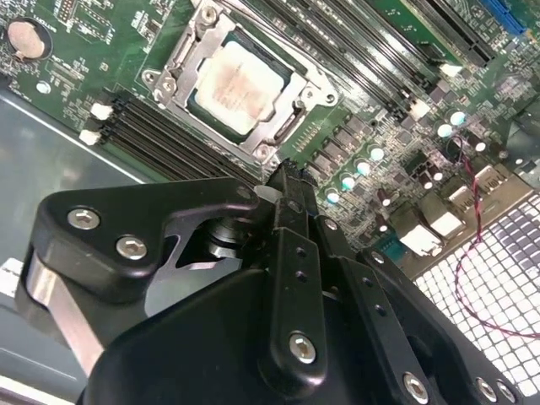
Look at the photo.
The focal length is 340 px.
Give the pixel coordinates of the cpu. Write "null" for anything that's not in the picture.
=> column 237, row 84
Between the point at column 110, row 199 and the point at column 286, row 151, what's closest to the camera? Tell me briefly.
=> I'd say the point at column 110, row 199.
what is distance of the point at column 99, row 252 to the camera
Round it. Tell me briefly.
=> It's 0.06 meters away.
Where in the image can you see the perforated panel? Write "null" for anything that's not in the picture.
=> column 498, row 279
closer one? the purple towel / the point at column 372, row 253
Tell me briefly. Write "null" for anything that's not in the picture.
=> null
